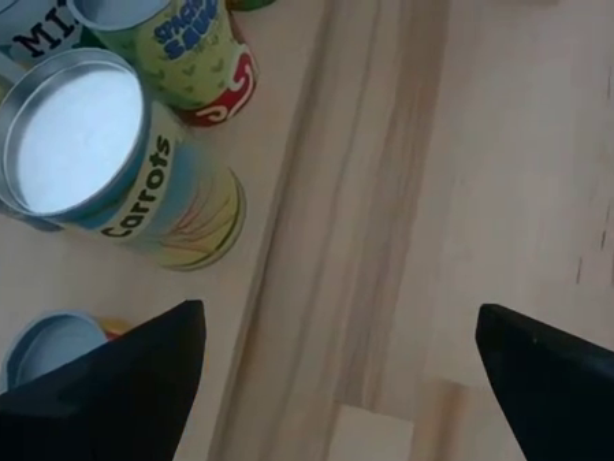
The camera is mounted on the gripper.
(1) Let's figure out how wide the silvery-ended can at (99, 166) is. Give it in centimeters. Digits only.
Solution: 5.5
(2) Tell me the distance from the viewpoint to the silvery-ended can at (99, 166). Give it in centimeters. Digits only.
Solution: 15.3
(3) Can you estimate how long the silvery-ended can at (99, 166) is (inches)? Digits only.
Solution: 4.4
